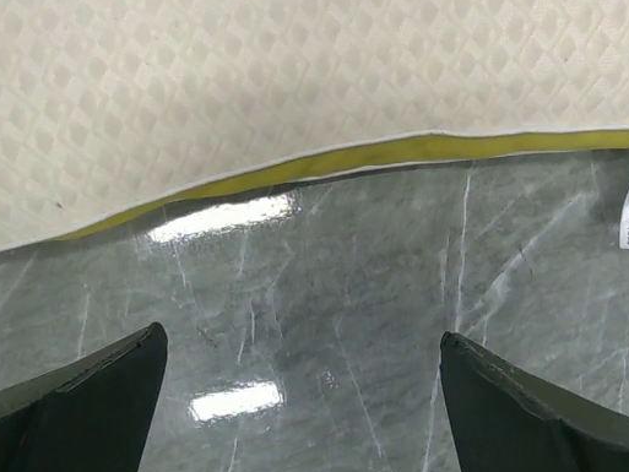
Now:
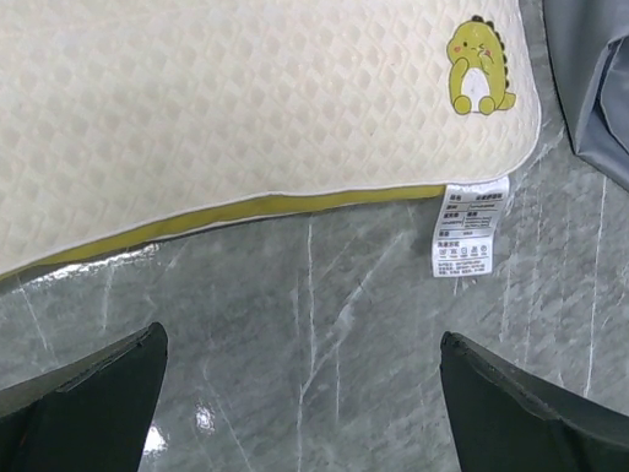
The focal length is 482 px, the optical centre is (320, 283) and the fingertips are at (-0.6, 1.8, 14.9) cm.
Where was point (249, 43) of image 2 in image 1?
out of view
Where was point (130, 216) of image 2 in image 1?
[277, 149]
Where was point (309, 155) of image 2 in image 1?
[483, 85]
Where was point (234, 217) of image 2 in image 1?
[387, 160]
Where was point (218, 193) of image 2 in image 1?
[373, 127]
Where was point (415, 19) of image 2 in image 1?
out of view
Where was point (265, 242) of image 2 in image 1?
[415, 194]
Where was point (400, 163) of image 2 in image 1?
[598, 99]
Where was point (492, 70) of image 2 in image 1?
out of view
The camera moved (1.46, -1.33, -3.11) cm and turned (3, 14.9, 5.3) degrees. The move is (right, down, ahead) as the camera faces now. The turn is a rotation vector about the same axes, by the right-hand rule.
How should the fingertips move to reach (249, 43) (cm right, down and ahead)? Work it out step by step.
Same point in image 1: out of view, so can't triangulate
Depth ≈ 26.0 cm
Right of the camera ≈ -3.9 cm
Down from the camera ≈ -13.1 cm
Offset = (right, down, depth) - fingertips = (-3.9, -13.1, 26.0) - (-0.6, 1.8, 14.9) = (-3.3, -14.9, 11.1) cm
Between the fingers? no
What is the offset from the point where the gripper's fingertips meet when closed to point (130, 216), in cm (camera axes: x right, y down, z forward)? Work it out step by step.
Same point in image 1: (277, 149)
Lens distortion: small
With the camera's turn undone = (277, 149) rotated by (-3, -14.9, -5.3) degrees = (134, 179)
Shift in y = 179 - 216 = -37 px
Pixels from centre = 179 - 283 = -104 px
Depth = (focal length × move down - pixels from centre × move ahead) / shift = (482 × (-1.33) - (-104) × (-3.11)) / (-37) = (-641.06 - 323.44) / (-37) = -964.5 / (-37) = 26.1 cm
Right of the camera = (x - centre x) × depth / focal length = (130 - 320) × 26.1 / 482 = -10.3 cm
Down from the camera = (y - centre y) × depth / focal length = (216 - 283) × 26.1 / 482 = -3.6 cm
Offset = (right, down, depth) - fingertips = (-10.3, -3.6, 26.1) - (-0.6, 1.8, 14.9) = (-9.7, -5.4, 11.2) cm
Between the fingers? no
